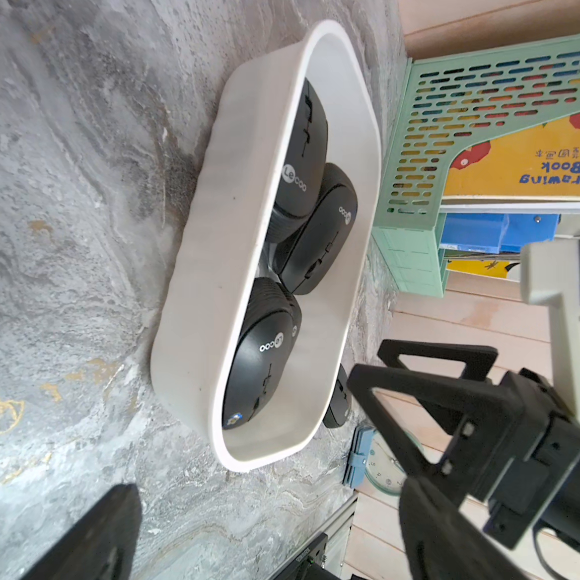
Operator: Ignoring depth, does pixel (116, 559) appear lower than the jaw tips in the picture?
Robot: Yes.
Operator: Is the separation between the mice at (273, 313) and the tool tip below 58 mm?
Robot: No.
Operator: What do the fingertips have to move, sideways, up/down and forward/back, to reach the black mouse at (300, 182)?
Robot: Right 17 mm, then up 58 mm, then forward 138 mm.
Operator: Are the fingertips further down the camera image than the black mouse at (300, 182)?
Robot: Yes.
